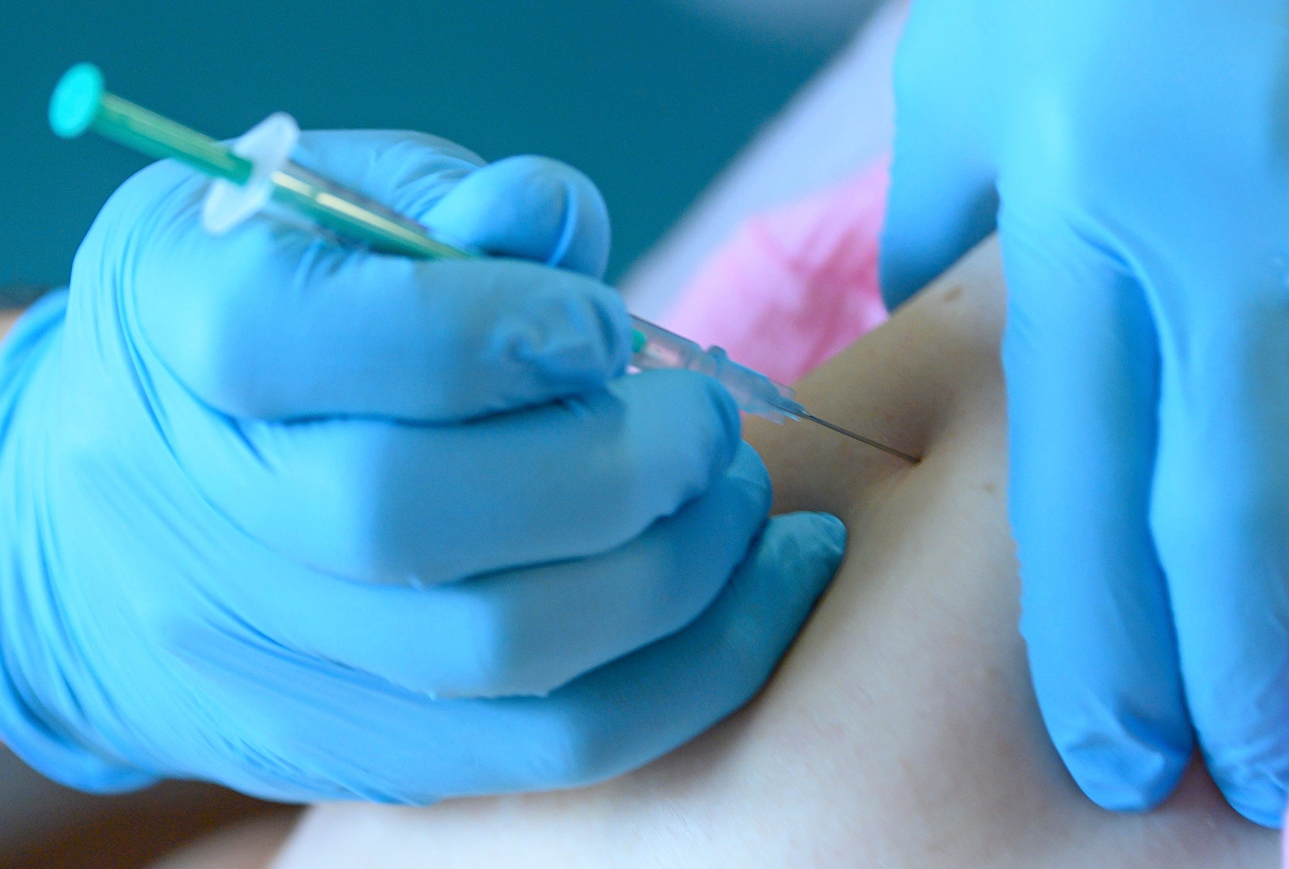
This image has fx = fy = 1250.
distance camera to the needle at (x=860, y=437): 164 millimeters
